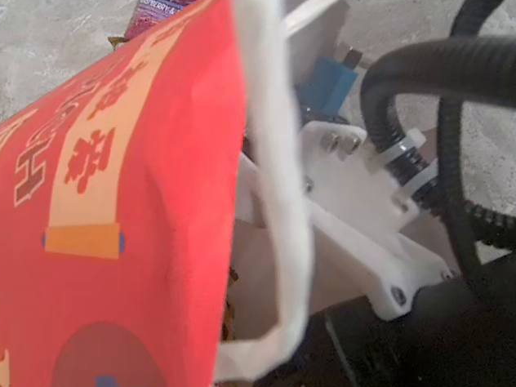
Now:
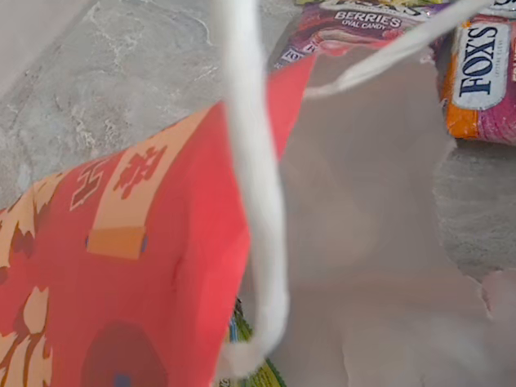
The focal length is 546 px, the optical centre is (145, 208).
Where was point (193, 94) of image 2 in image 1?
[70, 50]
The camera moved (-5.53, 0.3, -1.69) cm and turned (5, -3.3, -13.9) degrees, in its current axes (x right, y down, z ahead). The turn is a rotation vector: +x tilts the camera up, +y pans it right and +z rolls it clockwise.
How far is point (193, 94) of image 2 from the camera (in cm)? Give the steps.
In image 1: (70, 50)
Lens distortion: small, but non-square pixels can throw off triangulation
Estimated depth: about 52.7 cm
